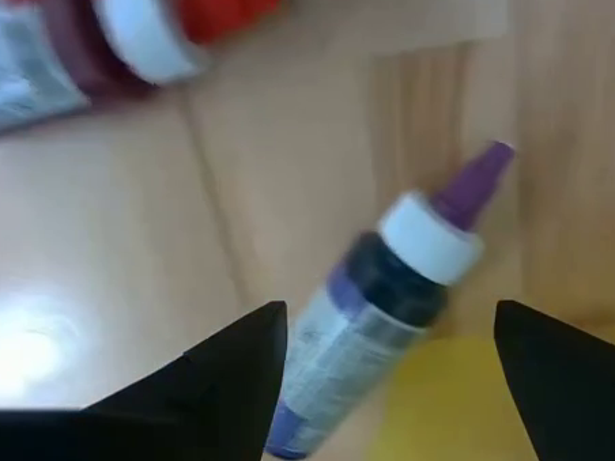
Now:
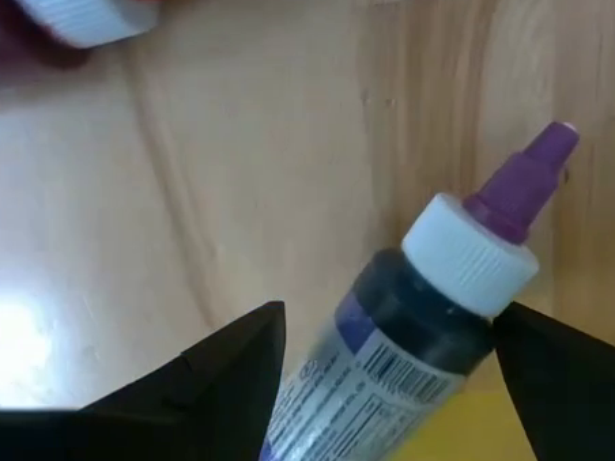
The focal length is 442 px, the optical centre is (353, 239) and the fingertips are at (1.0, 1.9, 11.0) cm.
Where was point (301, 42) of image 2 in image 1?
[321, 80]
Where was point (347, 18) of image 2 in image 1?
[358, 63]
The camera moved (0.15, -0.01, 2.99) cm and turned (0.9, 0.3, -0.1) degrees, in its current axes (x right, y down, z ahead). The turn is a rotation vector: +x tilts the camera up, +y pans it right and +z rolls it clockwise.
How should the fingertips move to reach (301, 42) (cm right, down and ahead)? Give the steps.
Match in image 1: (321, 80)
Lens distortion: small
Corrected for the turn = (321, 80) rotated by (-0.9, -0.3, 0.1) degrees = (319, 88)
Shift in y = 88 - 42 = 46 px
Pixels from centre = 88 - 239 = -151 px
Depth = (focal length * move down - pixels from centre * move ahead) / shift = (442 * (-0.01) - (-151) * 2.99) / 46 = (-4.42 - (-451.49)) / 46 = 447.07 / 46 = 9.7 cm
Right of the camera = (x - centre x) * depth / focal length = (301 - 353) * 9.7 / 442 = -1.1 cm
Down from the camera = (y - centre y) * depth / focal length = (42 - 239) * 9.7 / 442 = -4.3 cm
Offset = (right, down, depth) - fingertips = (-1.1, -4.3, 9.7) - (1.0, 1.9, 11.0) = (-2.1, -6.2, -1.3) cm
Would closing now pinch that exact spot? no
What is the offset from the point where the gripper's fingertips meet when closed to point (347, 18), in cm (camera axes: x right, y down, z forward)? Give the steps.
Match in image 1: (358, 63)
Lens distortion: small
Corrected for the turn = (358, 63) rotated by (-0.9, -0.3, 0.1) degrees = (356, 71)
Shift in y = 71 - 18 = 53 px
Pixels from centre = 71 - 239 = -168 px
Depth = (focal length * move down - pixels from centre * move ahead) / shift = (442 * (-0.01) - (-168) * 2.99) / 53 = (-4.42 - (-502.32)) / 53 = 497.9 / 53 = 9.4 cm
Right of the camera = (x - centre x) * depth / focal length = (347 - 353) * 9.4 / 442 = -0.1 cm
Down from the camera = (y - centre y) * depth / focal length = (18 - 239) * 9.4 / 442 = -4.7 cm
Offset = (right, down, depth) - fingertips = (-0.1, -4.7, 9.4) - (1.0, 1.9, 11.0) = (-1.1, -6.6, -1.6) cm
Would closing now pinch that exact spot? no
